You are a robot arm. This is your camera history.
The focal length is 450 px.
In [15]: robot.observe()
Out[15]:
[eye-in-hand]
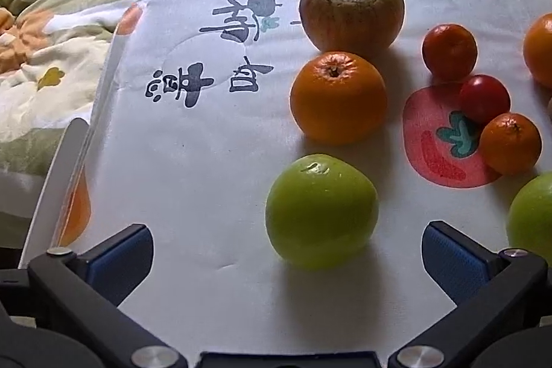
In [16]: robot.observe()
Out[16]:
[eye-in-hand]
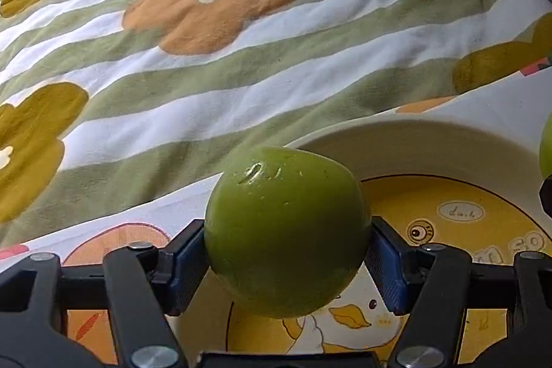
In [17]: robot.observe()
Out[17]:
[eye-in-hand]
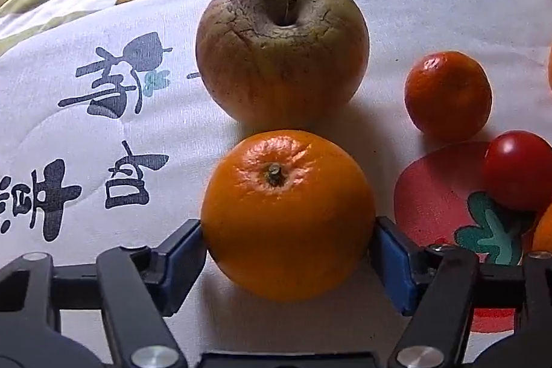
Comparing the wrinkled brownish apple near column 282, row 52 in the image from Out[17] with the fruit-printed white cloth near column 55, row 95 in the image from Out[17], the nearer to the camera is the wrinkled brownish apple.
